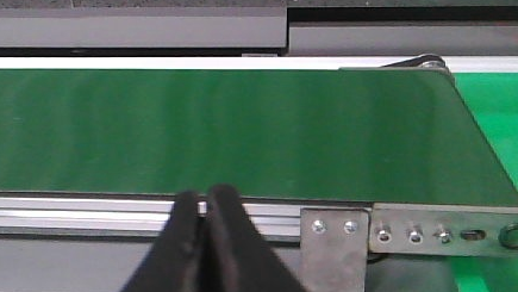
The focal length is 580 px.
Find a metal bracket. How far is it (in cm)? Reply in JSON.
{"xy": [335, 233], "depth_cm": 30.0}
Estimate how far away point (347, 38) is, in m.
0.613
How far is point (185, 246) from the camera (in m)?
0.089
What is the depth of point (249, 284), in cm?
7.8
